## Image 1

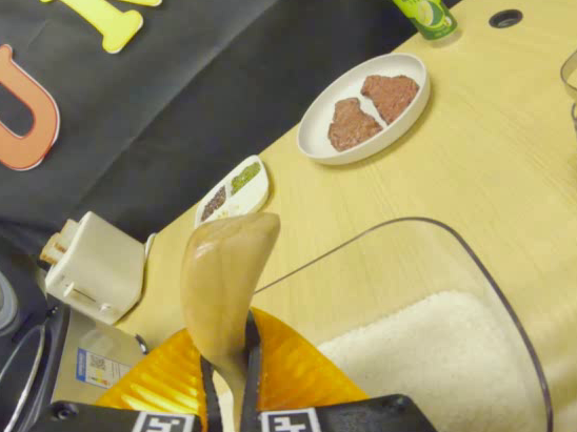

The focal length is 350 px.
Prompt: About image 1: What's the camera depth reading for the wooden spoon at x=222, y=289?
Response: 9.9 cm

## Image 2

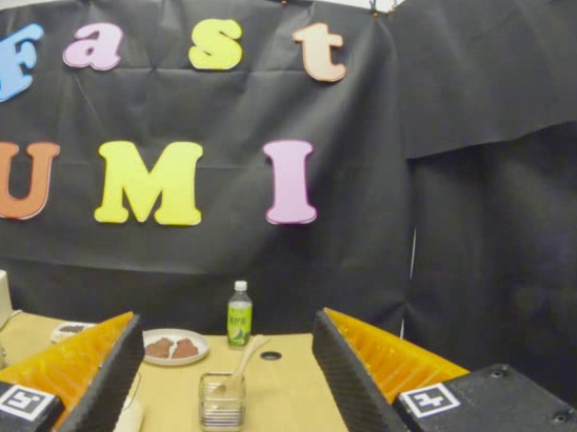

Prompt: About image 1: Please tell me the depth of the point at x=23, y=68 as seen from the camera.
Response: 54.0 cm

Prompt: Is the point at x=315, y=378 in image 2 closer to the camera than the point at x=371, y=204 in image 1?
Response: no

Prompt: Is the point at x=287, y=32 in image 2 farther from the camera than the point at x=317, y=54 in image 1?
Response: yes

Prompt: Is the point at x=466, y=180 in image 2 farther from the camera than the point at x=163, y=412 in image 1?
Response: yes

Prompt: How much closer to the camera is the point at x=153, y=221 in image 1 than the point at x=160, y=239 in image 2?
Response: 22.9 cm

